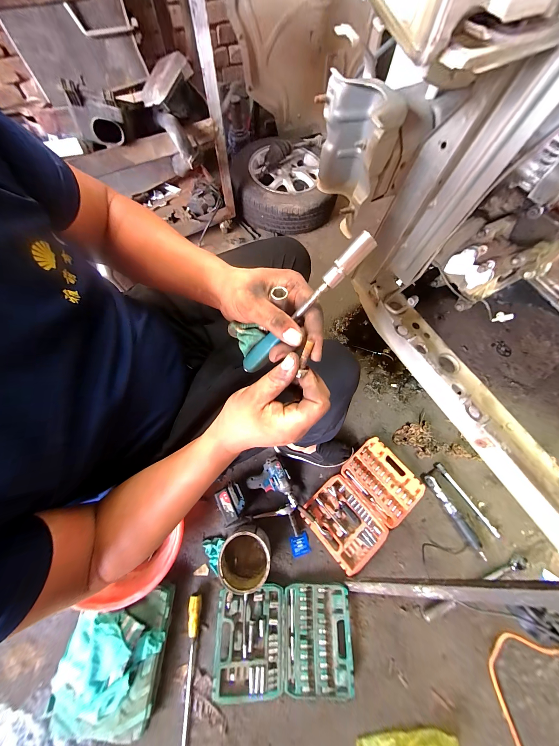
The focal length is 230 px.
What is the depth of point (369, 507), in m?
0.799
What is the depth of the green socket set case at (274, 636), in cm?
66.7
